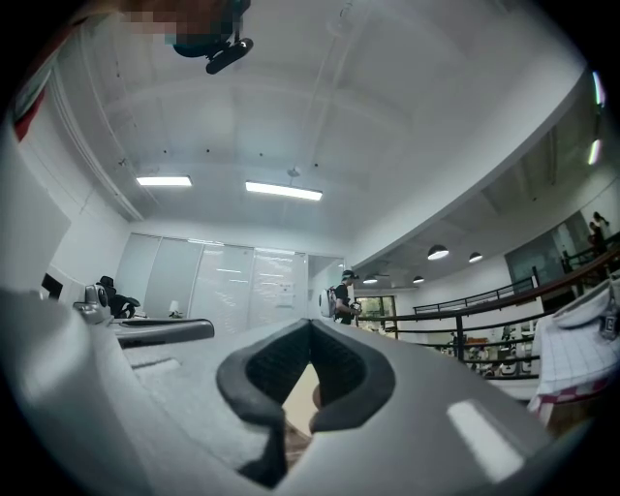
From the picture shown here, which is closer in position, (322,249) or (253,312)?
(253,312)

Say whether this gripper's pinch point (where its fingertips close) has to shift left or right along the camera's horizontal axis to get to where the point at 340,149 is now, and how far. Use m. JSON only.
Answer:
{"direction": "right", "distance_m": 0.565}

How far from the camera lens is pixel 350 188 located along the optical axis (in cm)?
310.8

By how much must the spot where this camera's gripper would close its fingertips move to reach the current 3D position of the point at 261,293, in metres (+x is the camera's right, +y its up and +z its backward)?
(-0.945, -0.830, -2.563)

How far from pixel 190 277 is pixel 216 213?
155.1 cm

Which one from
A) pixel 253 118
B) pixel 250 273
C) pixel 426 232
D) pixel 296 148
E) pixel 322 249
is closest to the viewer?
pixel 253 118

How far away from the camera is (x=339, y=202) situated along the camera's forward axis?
137.25 inches

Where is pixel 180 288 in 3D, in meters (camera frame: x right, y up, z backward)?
(-2.545, -0.804, -2.256)

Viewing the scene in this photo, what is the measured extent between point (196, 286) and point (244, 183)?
2331 millimetres

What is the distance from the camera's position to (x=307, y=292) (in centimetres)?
295.5

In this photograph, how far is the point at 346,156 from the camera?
2.52 meters

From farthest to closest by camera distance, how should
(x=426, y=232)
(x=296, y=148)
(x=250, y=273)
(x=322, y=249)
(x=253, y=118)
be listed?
1. (x=426, y=232)
2. (x=322, y=249)
3. (x=250, y=273)
4. (x=296, y=148)
5. (x=253, y=118)

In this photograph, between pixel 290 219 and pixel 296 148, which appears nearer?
pixel 296 148

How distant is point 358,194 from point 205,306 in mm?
4007

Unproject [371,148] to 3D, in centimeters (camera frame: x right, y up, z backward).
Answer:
(114.6, 185.5, -232.7)

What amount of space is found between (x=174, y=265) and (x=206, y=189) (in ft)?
5.99

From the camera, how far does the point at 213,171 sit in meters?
2.54

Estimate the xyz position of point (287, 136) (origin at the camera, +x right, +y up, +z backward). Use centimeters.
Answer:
(-40.5, 193.9, -217.3)

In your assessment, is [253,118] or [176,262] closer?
[253,118]

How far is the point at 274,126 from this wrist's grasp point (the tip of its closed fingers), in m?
2.88

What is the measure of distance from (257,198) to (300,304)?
8.248 ft

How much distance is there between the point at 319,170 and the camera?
278.4 cm

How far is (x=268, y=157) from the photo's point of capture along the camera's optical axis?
2.50m

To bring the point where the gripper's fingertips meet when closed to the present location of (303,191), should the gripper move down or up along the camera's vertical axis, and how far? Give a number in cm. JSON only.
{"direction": "up", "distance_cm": 92.9}

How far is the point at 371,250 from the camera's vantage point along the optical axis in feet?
9.32

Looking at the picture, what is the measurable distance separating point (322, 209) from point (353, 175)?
1.15 m

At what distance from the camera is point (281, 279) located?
9.490 feet
